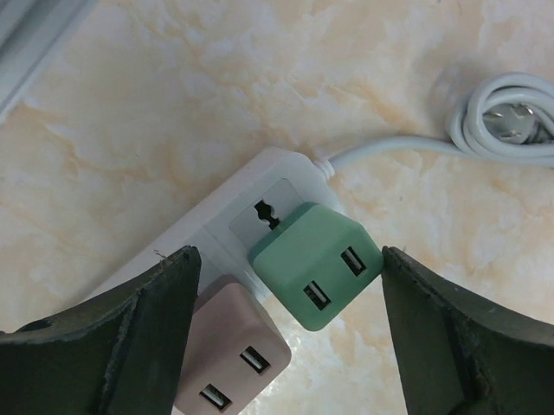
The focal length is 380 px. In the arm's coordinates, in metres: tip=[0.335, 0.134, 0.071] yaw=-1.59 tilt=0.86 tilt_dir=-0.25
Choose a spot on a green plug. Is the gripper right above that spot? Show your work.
Green plug: pixel (315, 263)
Going straight down, the gripper lands at: (289, 255)
Error right in the image ≈ 0.003 m
Error up in the image ≈ 0.001 m
Image right, in the arm's axes = (cos(yaw), sin(yaw)) = (cos(-1.59), sin(-1.59)) = (-0.019, -1.000)
Image up, in the arm's axes = (-sin(yaw), cos(yaw)) = (1.000, -0.019)
Move = error right × image right + error up × image up = 0.003 × (-0.019, -1.000) + 0.001 × (1.000, -0.019) = (0.001, -0.003) m
Target = tip + move = (0.335, 0.134) + (0.001, -0.003) = (0.336, 0.131) m
Length of the move = √(0.001² + (-0.003)²) = 0.003 m
Lined up (within 0.02 m)? 0.003 < 0.02, so yes
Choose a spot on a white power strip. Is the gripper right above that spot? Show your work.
White power strip: pixel (206, 220)
Going straight down, the gripper lands at: (289, 255)
Error right in the image ≈ -0.032 m
Error up in the image ≈ 0.013 m
Image right, in the arm's axes = (cos(yaw), sin(yaw)) = (cos(-1.59), sin(-1.59)) = (-0.019, -1.000)
Image up, in the arm's axes = (-sin(yaw), cos(yaw)) = (1.000, -0.019)
Move = error right × image right + error up × image up = -0.032 × (-0.019, -1.000) + 0.013 × (1.000, -0.019) = (0.014, 0.032) m
Target = tip + move = (0.335, 0.134) + (0.014, 0.032) = (0.349, 0.166) m
Length of the move = √(0.014² + 0.032²) = 0.035 m
Lined up (within 0.02 m)? 0.035 ≥ 0.02, so no
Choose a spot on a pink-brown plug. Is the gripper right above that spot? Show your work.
Pink-brown plug: pixel (231, 363)
Going straight down, the gripper lands at: (289, 255)
Error right in the image ≈ -0.025 m
Error up in the image ≈ -0.032 m
Image right, in the arm's axes = (cos(yaw), sin(yaw)) = (cos(-1.59), sin(-1.59)) = (-0.019, -1.000)
Image up, in the arm's axes = (-sin(yaw), cos(yaw)) = (1.000, -0.019)
Move = error right × image right + error up × image up = -0.025 × (-0.019, -1.000) + (-0.032) × (1.000, -0.019) = (-0.032, 0.026) m
Target = tip + move = (0.335, 0.134) + (-0.032, 0.026) = (0.303, 0.160) m
Length of the move = √((-0.032)² + 0.026²) = 0.041 m
Lined up (within 0.02 m)? 0.041 ≥ 0.02, so no
